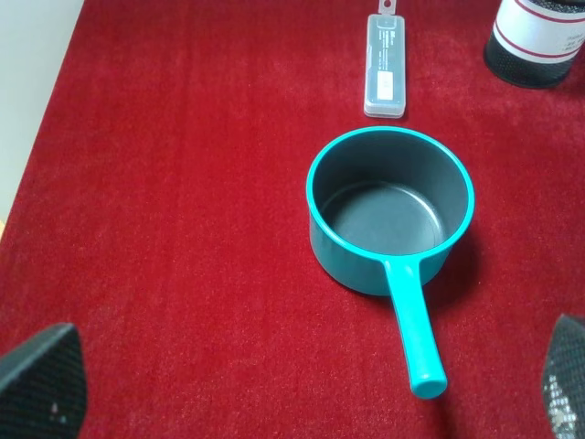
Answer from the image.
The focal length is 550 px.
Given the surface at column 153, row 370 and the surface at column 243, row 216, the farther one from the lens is the surface at column 243, row 216.
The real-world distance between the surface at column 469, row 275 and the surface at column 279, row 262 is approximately 0.14 metres.
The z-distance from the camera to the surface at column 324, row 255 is 0.39 metres.
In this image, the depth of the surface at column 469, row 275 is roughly 0.41 metres.
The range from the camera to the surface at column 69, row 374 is 0.10 metres.
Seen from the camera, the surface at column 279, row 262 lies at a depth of 0.41 metres.
